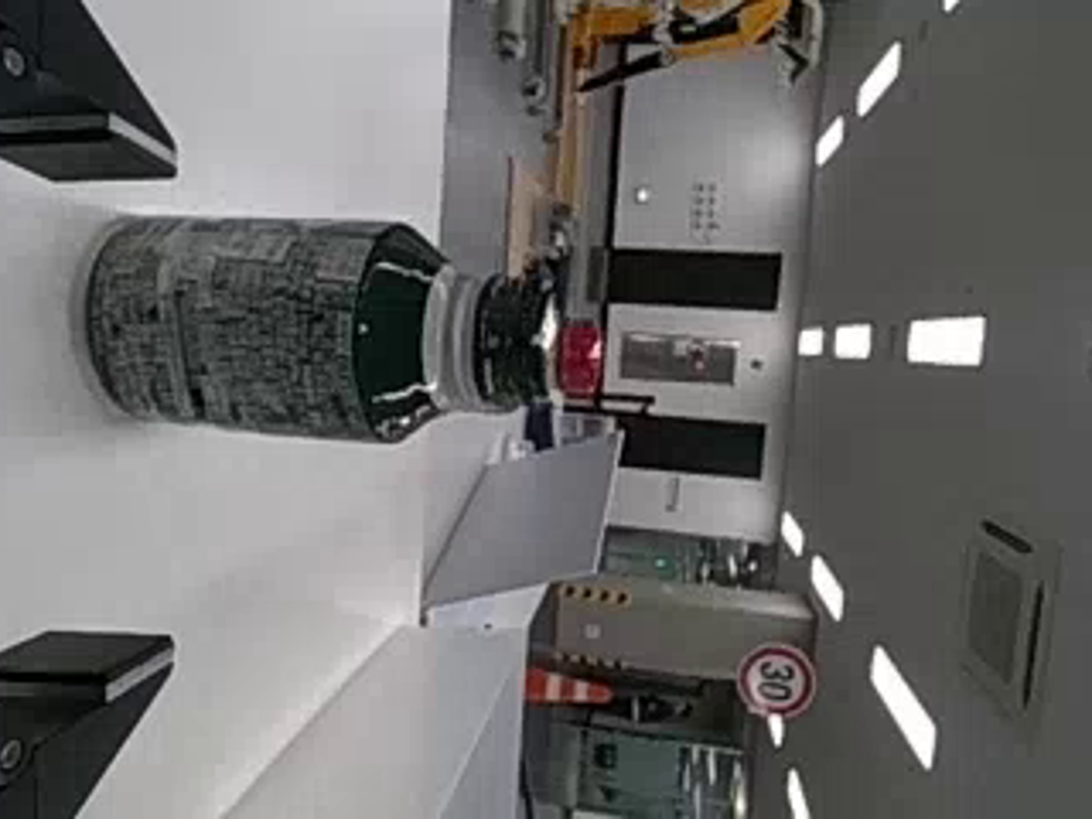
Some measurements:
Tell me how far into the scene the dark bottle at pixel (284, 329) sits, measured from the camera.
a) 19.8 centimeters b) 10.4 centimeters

a)

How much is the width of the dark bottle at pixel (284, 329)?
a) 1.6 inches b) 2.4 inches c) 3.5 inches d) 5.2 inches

b)

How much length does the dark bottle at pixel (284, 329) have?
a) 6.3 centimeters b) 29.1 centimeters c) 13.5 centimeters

c)

